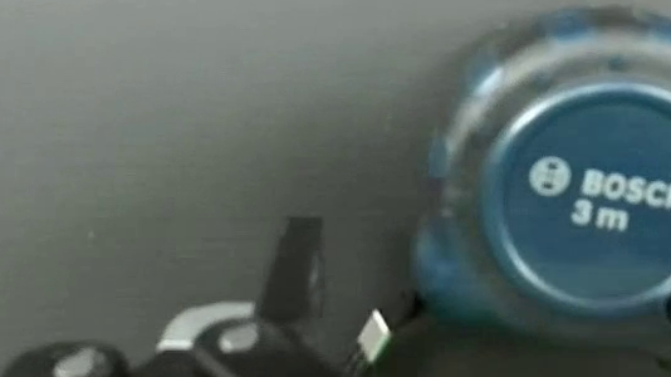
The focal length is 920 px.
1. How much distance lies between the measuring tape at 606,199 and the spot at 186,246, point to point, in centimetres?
9.1 centimeters
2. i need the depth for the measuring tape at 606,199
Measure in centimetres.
14.9 centimeters
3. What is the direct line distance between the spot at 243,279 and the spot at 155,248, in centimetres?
2.0 centimeters
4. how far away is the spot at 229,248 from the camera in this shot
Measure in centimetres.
19.7 centimeters
